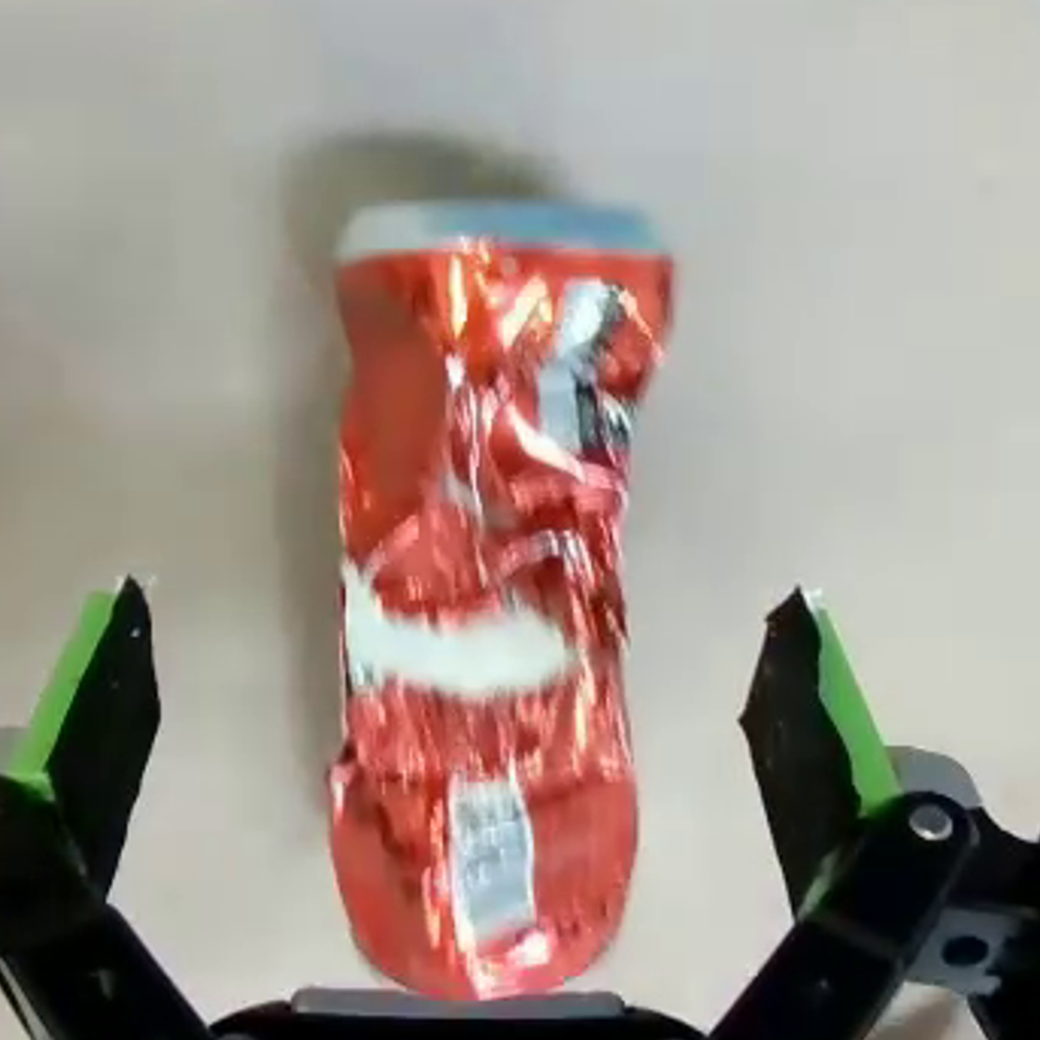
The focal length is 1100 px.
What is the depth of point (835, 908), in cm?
8.4
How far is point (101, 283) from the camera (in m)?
0.169
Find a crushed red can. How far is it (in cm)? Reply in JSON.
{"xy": [501, 322], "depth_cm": 13.4}
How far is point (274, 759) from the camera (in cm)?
19.6
